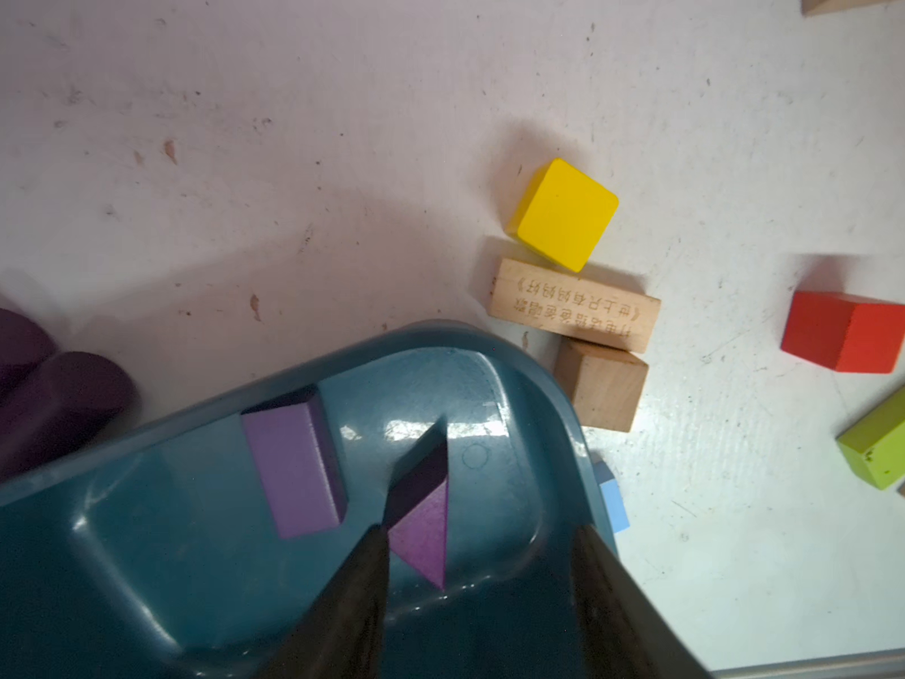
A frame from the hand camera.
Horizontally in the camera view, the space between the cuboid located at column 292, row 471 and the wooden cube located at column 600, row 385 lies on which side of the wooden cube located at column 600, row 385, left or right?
Left.
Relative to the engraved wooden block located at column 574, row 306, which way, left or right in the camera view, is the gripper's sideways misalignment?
Left.
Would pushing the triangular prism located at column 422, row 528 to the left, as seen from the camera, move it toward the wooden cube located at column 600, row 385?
No.
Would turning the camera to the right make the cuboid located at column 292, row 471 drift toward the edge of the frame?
Yes.
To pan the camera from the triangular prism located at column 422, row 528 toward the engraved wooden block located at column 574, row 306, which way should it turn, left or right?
Right.
